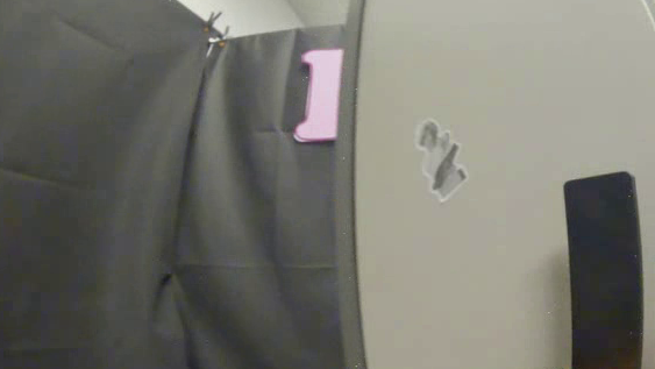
camera range to the spot at (353, 357) (cm): 31
excess range of the spot at (163, 192) relative to the spot at (367, 295) (cm): 68
camera-to-spot at (172, 44) distance (cm): 106
camera range to the spot at (350, 35) (cm): 38
the spot at (347, 58) camera distance (cm): 38
estimated 3D distance, the spot at (172, 44) to the spot at (350, 35) (cm): 93
the spot at (248, 317) camera range (cm): 95
straight-line distance the spot at (353, 357) to the spot at (347, 58) (cm): 34
